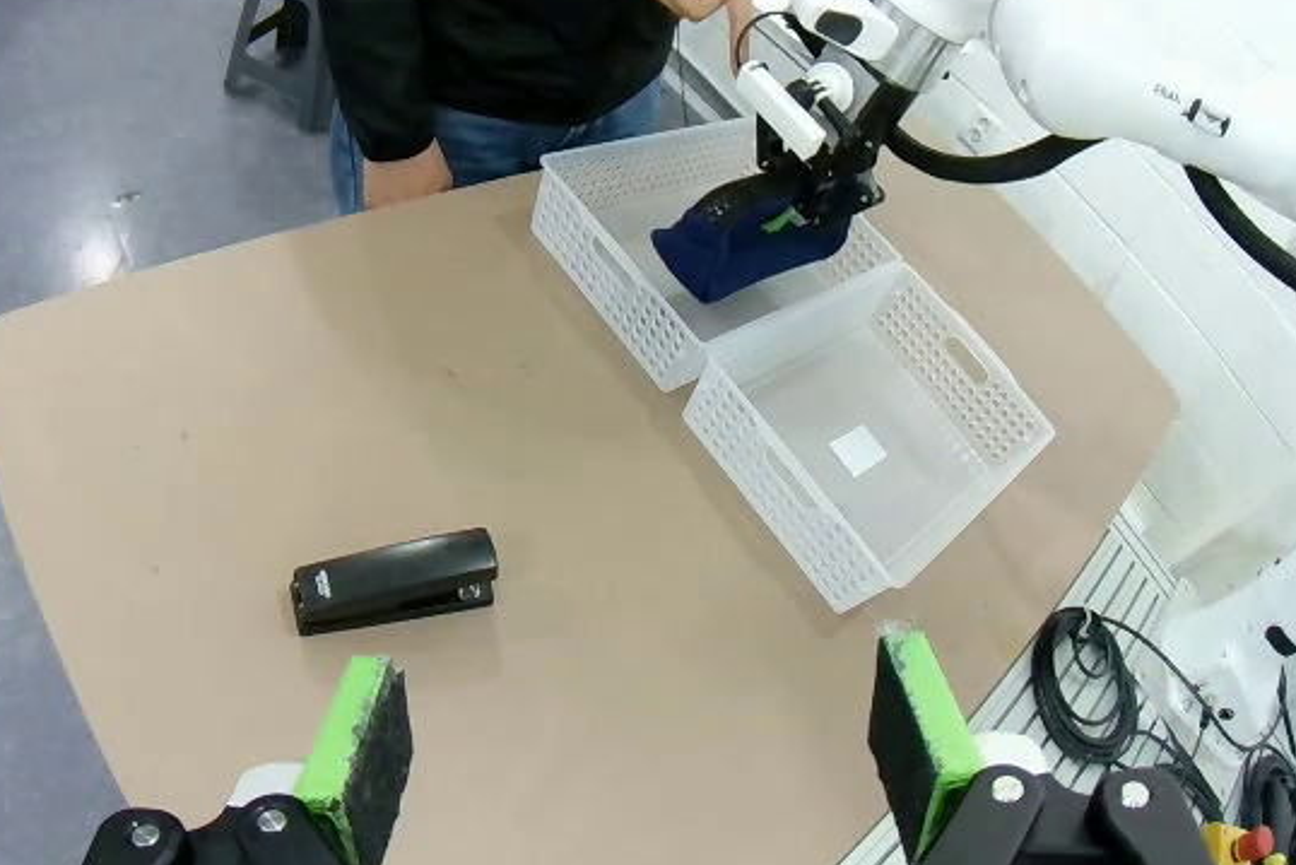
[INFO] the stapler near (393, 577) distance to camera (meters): 0.465
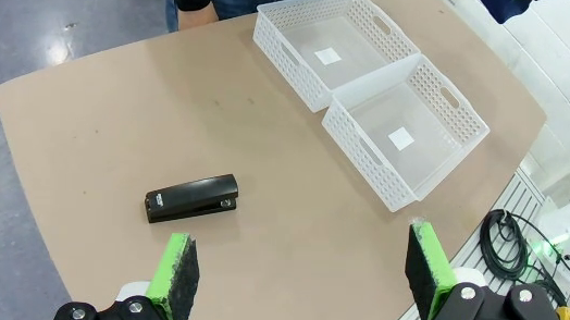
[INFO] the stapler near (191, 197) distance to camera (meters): 0.465
